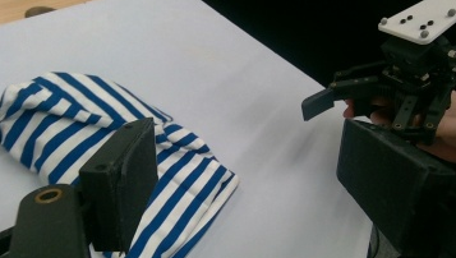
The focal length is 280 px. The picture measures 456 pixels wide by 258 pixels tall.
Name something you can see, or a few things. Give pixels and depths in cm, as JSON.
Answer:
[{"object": "striped cloth", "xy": [69, 127], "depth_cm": 23.9}]

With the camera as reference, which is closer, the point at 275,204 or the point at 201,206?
the point at 201,206

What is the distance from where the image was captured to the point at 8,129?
223 millimetres

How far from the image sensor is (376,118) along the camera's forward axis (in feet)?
1.055

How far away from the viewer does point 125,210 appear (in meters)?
0.075

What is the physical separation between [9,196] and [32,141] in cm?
4.8

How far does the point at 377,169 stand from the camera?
85 mm

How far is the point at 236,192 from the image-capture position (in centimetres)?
30.4

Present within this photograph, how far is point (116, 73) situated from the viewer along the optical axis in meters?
0.342

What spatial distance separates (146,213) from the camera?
0.796 feet

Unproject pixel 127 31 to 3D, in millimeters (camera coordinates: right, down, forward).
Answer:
(-146, -141, 397)

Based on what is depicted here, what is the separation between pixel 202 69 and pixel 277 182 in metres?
0.194

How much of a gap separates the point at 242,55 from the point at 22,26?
0.306 m

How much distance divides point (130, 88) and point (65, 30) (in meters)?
0.124

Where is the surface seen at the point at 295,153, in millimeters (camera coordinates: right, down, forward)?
(90, 33, 373)

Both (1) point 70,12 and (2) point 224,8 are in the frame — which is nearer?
(1) point 70,12

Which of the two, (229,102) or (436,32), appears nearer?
(436,32)

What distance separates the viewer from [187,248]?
241mm
